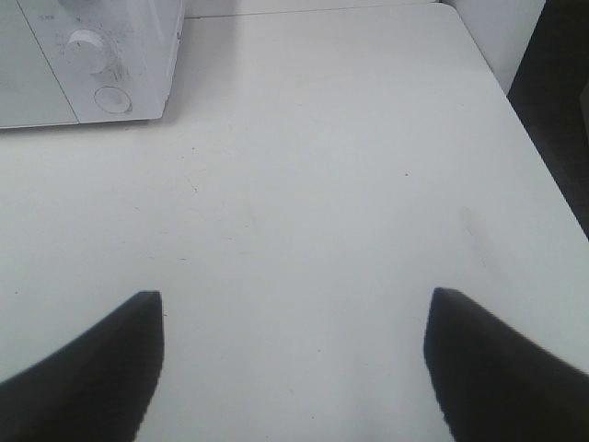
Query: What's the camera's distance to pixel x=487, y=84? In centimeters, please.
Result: 56.7 centimeters from the camera.
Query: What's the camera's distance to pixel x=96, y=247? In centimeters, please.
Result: 42.9 centimeters from the camera.
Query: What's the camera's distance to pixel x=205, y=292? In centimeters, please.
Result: 39.6 centimeters from the camera.
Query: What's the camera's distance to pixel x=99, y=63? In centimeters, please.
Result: 43.8 centimeters from the camera.
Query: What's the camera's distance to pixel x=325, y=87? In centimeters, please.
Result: 57.2 centimeters from the camera.
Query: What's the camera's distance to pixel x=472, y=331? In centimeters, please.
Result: 9.5 centimeters from the camera.
